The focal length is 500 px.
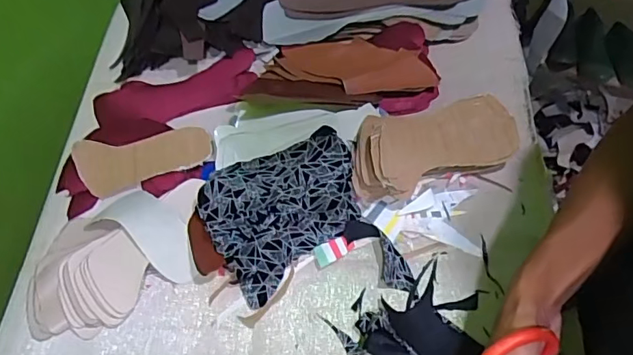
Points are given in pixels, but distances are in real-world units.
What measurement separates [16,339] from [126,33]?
453mm

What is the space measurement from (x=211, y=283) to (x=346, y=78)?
296 mm

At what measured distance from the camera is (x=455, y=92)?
0.646m

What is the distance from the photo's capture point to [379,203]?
0.570m

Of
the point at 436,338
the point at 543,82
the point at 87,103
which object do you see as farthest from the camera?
the point at 543,82

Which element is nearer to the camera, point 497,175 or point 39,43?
point 497,175

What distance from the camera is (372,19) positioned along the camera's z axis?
688 mm

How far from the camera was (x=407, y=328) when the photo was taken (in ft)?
1.650

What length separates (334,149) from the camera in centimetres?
54.3

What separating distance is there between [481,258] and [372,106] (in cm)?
21.2

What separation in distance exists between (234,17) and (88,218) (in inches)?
12.58

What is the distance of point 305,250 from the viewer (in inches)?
21.68

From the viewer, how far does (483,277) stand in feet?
1.720

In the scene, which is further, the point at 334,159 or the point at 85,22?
the point at 85,22

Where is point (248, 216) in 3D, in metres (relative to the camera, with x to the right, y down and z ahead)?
(-0.073, 0.042, 0.530)

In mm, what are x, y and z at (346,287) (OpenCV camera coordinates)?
(32, 118, 530)

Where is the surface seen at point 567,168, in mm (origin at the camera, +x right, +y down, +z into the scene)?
(679, -25, 1347)

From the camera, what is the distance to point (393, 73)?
0.635 m

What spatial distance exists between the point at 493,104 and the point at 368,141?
154 millimetres

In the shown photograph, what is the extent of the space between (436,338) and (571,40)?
1012 mm

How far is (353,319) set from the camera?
512 millimetres

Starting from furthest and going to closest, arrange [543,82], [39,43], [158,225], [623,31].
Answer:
[543,82] > [623,31] > [39,43] > [158,225]
